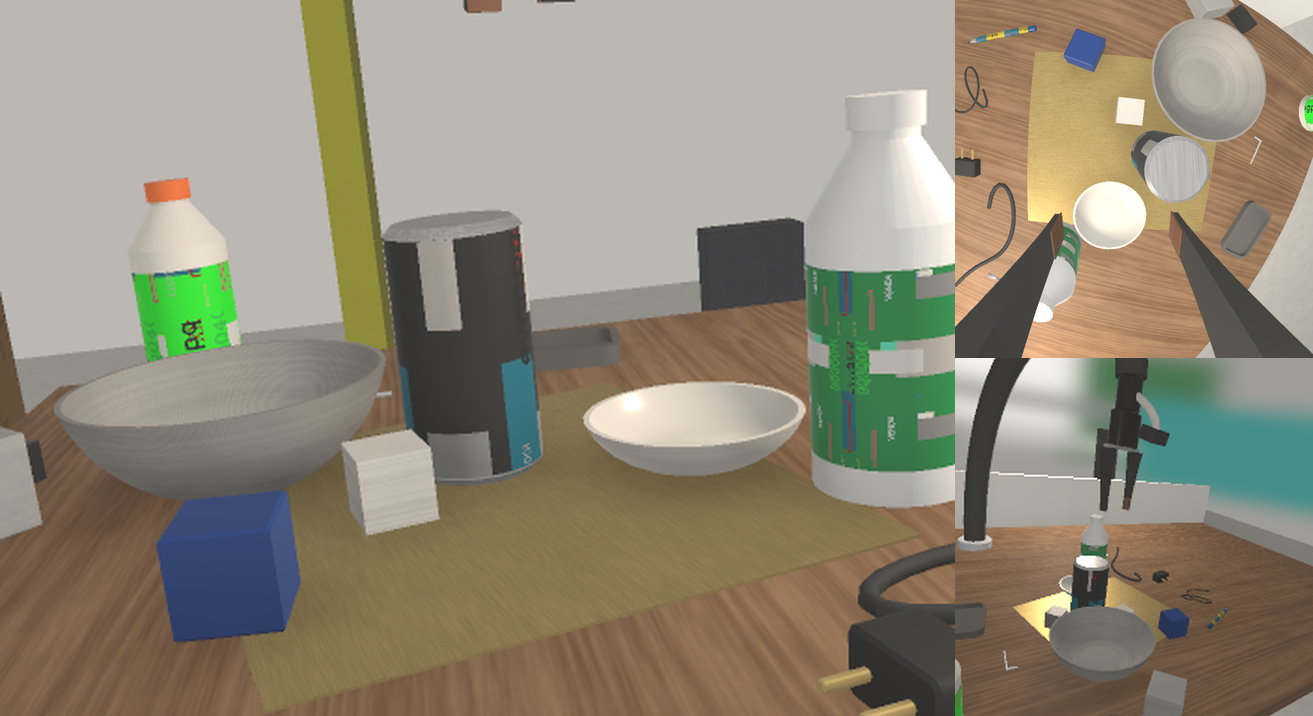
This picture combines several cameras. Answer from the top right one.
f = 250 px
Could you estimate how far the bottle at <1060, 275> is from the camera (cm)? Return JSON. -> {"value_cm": 24.5}
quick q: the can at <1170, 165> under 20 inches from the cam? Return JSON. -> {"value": true}
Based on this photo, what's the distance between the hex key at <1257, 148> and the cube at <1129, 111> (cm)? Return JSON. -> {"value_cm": 21.9}
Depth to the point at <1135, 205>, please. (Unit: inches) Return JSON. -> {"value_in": 13.9}
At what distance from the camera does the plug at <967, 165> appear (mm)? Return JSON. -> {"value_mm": 297}
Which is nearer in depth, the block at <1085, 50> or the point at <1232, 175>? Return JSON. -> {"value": "block at <1085, 50>"}
